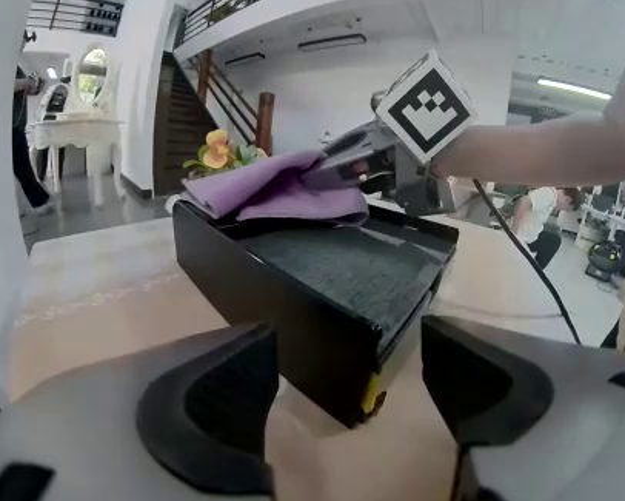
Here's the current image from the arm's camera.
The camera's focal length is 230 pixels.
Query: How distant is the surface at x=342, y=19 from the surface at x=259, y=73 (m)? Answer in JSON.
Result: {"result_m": 1.94}
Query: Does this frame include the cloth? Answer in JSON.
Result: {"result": true}
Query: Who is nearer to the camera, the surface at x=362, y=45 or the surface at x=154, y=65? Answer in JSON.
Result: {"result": "surface at x=154, y=65"}
